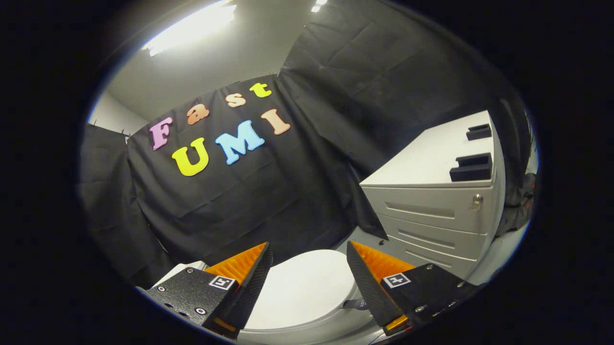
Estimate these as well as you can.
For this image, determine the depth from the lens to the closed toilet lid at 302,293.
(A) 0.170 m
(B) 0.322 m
B

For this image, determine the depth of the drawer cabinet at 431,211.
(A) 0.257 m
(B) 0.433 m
A

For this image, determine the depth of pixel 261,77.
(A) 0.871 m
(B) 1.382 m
B

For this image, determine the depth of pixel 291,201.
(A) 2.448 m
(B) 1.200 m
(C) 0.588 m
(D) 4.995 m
B

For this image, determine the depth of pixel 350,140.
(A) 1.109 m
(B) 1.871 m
A

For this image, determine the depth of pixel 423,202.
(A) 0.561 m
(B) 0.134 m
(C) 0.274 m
C

